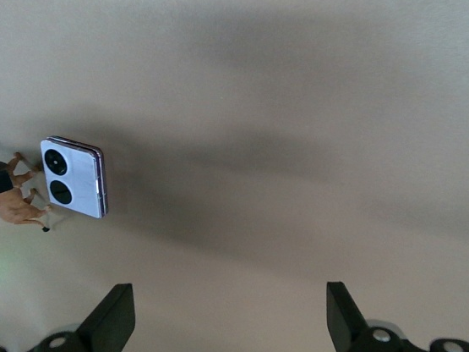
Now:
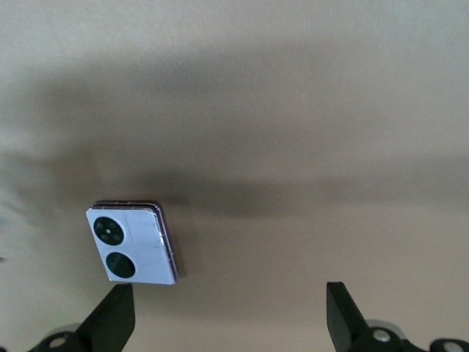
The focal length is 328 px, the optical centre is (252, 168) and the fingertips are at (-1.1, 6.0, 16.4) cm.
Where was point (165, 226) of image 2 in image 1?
[102, 170]
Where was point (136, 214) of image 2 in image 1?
[80, 155]
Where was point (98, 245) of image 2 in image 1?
[46, 172]
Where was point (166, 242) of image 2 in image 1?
[101, 183]
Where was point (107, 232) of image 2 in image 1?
[54, 162]
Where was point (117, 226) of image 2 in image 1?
[63, 160]
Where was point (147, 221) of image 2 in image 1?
[87, 163]
